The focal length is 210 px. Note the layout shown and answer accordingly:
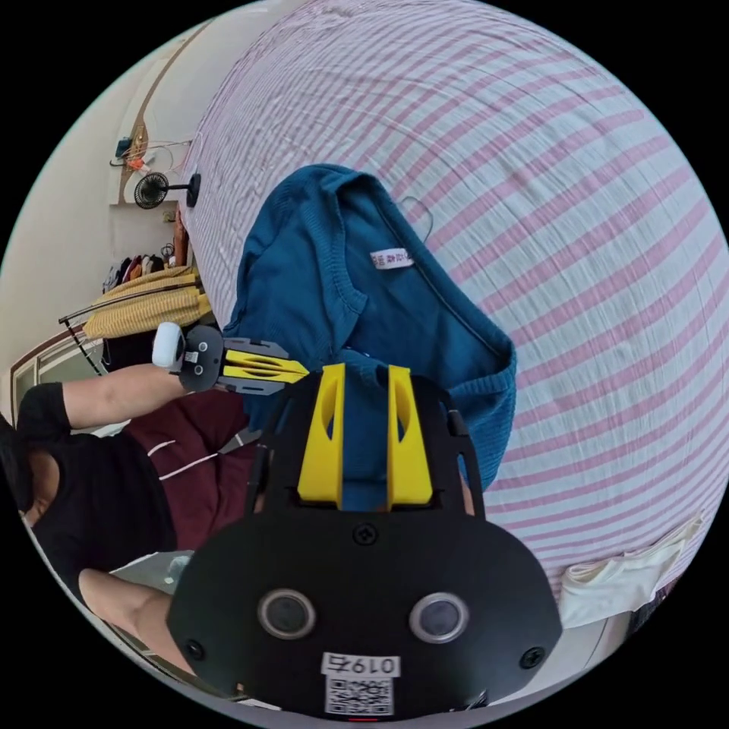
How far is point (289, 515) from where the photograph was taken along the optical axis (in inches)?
1.85

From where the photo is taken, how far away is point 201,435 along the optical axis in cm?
44.5

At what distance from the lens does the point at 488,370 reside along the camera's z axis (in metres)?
0.156

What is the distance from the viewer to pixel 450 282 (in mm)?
150

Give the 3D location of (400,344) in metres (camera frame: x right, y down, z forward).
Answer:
(0.032, -0.024, 0.199)

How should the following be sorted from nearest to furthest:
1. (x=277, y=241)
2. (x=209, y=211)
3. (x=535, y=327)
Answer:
1. (x=535, y=327)
2. (x=277, y=241)
3. (x=209, y=211)

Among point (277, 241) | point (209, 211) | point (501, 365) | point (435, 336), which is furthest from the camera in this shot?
point (209, 211)

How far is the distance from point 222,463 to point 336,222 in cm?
55.0

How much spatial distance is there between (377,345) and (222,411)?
0.549m

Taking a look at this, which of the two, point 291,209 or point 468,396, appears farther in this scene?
point 291,209

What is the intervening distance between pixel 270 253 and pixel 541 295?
33.5 centimetres

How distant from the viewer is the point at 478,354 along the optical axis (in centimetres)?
15.9

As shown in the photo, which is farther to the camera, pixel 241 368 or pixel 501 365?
pixel 241 368

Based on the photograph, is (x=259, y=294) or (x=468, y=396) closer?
(x=468, y=396)

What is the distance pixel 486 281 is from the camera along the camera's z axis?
0.138 m

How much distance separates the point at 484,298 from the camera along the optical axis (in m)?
0.144

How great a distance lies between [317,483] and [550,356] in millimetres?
172

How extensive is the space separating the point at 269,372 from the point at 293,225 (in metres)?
0.196

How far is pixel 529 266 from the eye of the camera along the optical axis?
114 millimetres

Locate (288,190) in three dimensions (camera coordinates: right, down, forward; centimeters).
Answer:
(-10.5, -23.9, 21.1)

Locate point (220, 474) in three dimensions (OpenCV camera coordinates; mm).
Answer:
(-343, 246, 390)

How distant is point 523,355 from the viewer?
138mm

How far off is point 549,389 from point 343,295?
21.1 cm
